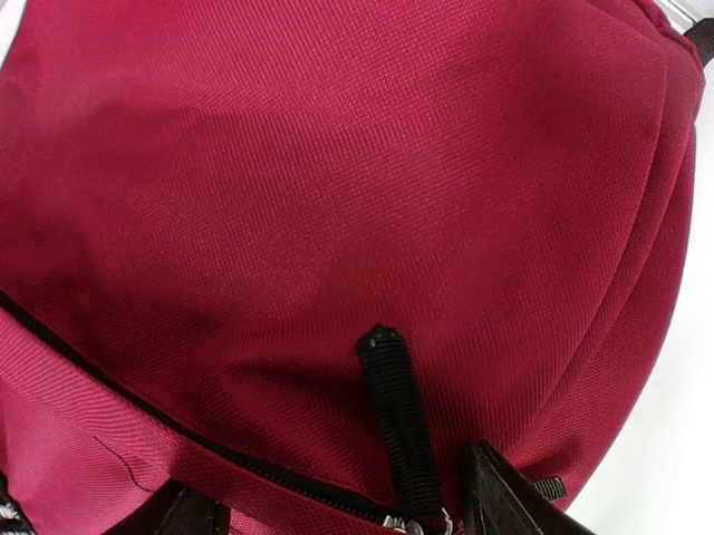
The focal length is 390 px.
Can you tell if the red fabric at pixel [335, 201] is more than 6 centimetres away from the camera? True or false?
True.
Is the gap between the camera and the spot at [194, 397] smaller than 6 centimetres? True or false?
False.
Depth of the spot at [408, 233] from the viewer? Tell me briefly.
From the lens, the spot at [408, 233] is about 10 centimetres away.
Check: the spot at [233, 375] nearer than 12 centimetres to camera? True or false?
True.
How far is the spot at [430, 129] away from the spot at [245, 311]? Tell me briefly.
The spot at [245, 311] lies at a distance from the spot at [430, 129] of about 7 centimetres.
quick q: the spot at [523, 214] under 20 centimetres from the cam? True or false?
True.
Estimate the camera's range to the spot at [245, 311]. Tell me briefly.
The depth of the spot at [245, 311] is 9 centimetres.
